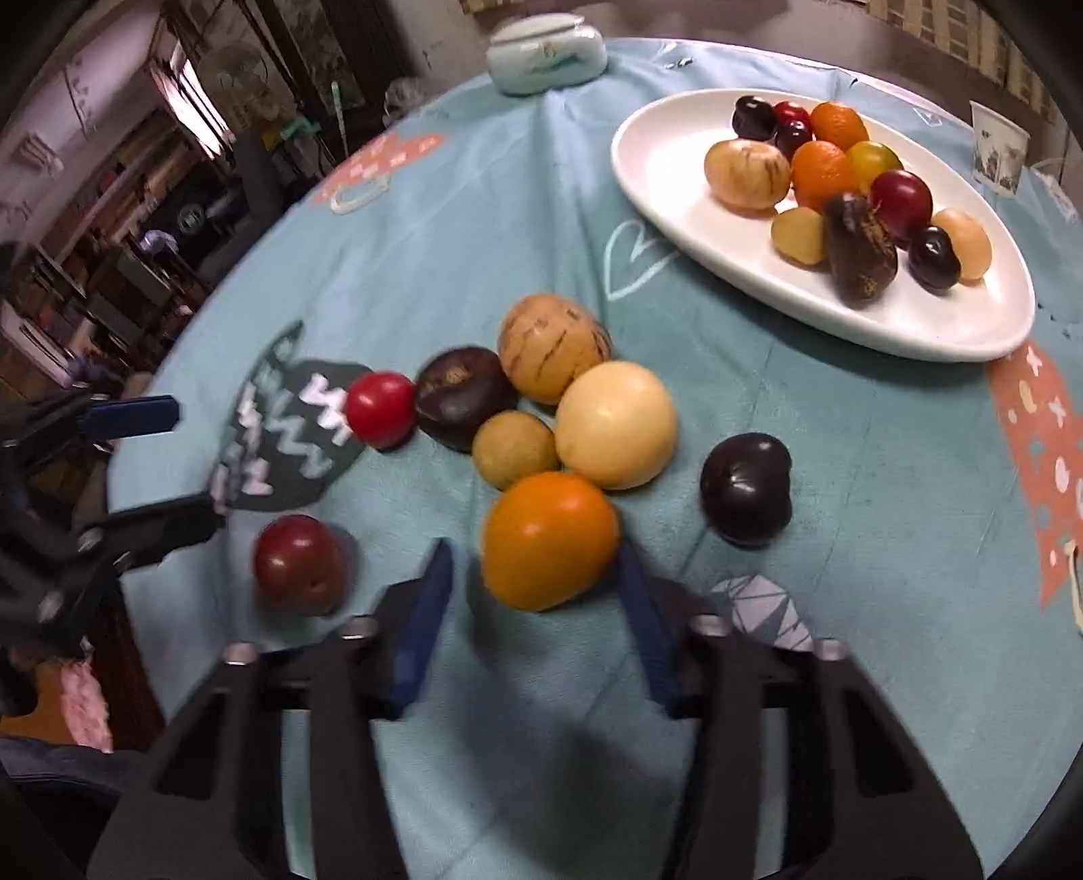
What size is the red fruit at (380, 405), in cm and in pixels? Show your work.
True size ~ 3.1 cm
Edges: (380, 371), (380, 449)
Size in the image = 449 - 371 = 78 px
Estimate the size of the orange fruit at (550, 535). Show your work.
True size ~ 3.7 cm
Edges: (550, 472), (550, 607)
Size in the image = 607 - 472 = 135 px
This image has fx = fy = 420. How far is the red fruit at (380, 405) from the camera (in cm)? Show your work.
Depth = focal length * true size / size in the image = 420 * 3.1 / 78 = 16.7 cm
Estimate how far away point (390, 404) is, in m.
0.154
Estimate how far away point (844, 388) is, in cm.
12.1
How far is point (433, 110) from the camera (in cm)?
36.7
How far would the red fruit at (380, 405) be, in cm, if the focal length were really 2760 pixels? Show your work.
Depth = focal length * true size / size in the image = 2760 * 3.1 / 78 = 109.7 cm
